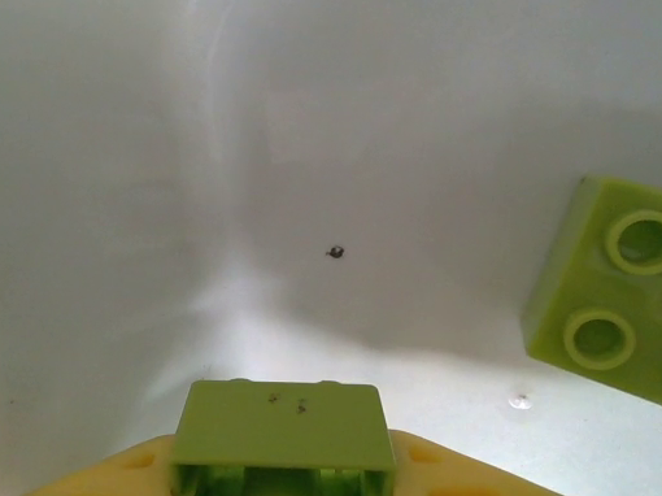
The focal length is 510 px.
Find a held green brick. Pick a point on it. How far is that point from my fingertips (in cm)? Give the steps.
Where the fingertips would meet: pixel (278, 460), depth: about 9.3 cm
Held green brick: pixel (282, 469), depth: about 7.6 cm
Forward = object depth - fingertip depth = 7.6 - 9.3 = -1.7 cm
Right of the fingertips: about 0.0 cm
Down from the fingertips: about -0.5 cm
Distance = sqrt(forward^2 + right^2 + down^2) = sqrt((-1.7)^2 + 0.0^2 + (-0.5)^2) = 1.8 cm
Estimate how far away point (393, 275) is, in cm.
11.1
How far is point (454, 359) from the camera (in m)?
0.109
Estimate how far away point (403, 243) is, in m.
0.109
